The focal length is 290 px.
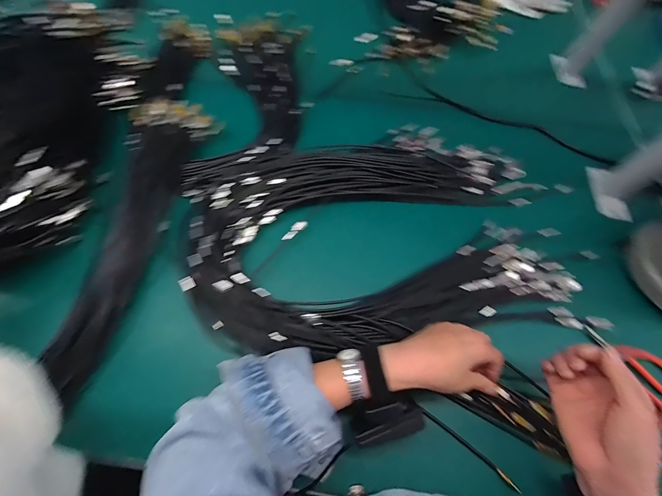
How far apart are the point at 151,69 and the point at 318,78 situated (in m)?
0.344

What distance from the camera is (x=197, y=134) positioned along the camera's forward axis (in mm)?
490

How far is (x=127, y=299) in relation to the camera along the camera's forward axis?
0.388m

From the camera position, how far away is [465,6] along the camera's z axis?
0.639m

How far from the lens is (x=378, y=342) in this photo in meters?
0.343

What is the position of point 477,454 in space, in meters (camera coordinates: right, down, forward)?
(0.162, 0.229, 0.321)

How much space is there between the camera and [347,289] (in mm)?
450

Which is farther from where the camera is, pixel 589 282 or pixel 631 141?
pixel 631 141

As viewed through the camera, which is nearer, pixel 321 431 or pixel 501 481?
pixel 321 431

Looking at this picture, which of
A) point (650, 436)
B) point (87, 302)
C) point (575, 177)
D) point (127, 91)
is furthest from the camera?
point (127, 91)

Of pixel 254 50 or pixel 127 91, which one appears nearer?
pixel 127 91

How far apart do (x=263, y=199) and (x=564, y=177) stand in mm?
525

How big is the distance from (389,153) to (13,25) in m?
0.613

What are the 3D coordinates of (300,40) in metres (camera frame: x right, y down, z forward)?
(-0.068, -0.471, 0.655)

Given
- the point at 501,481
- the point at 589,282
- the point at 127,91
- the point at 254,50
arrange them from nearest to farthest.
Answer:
the point at 501,481
the point at 589,282
the point at 127,91
the point at 254,50

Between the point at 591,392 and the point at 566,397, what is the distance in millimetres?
22

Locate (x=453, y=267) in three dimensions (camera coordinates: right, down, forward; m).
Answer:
(0.175, 0.027, 0.414)

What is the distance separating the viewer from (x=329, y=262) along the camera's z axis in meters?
0.450

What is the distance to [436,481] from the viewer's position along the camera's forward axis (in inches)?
12.40

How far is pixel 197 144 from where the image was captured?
0.504 metres

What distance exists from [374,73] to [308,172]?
0.320 meters

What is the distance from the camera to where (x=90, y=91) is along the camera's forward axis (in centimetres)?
53.4

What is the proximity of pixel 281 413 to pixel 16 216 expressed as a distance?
1.389 ft
